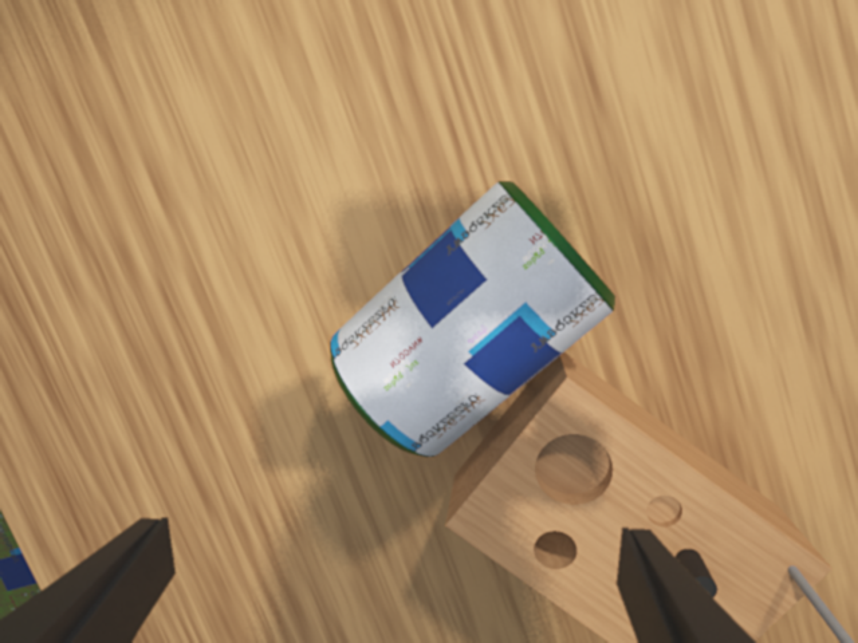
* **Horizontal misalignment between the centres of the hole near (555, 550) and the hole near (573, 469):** 4.0 cm
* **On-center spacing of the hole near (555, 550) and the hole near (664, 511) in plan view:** 5.1 cm
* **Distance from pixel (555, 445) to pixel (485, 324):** 7.5 cm
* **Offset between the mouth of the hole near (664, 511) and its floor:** 0.4 cm
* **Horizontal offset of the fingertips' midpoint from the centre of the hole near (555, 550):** 10.6 cm
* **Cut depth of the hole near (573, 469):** 1.0 cm
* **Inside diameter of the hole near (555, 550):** 1.9 cm
